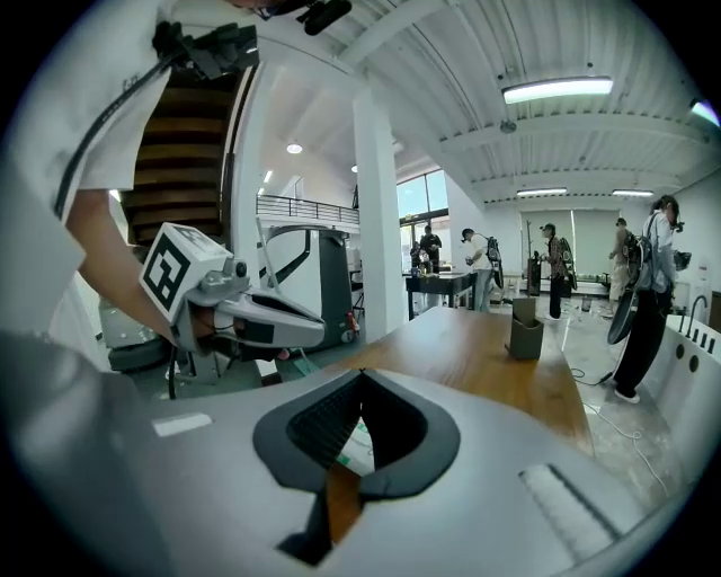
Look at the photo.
Q1. How far is the spot at (377, 314) from where the picture was taken? Roughly is fine. Reply in plain English.
A1. From the lens, the spot at (377, 314) is about 1.3 m away.

Q2. 3.2 m — is the spot at (319, 240) closer than that to the camera? (yes/no)
A2. Yes

Q3. Is the spot at (473, 284) in front of the spot at (425, 281), as seen from the camera? (yes/no)
A3. No

